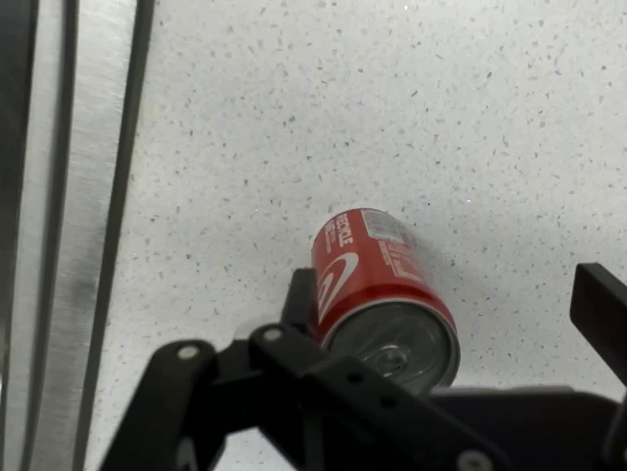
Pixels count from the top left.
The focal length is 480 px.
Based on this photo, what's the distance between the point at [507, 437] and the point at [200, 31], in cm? The distance is about 21.5 cm.
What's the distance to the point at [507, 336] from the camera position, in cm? Around 29.9 cm.
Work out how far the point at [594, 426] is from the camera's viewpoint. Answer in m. Roughly 0.085 m from the viewpoint.
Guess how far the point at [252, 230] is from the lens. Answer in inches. It's about 10.5 in away.
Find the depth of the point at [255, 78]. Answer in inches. The point at [255, 78] sits about 9.4 in away.
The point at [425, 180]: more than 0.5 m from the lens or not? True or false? false
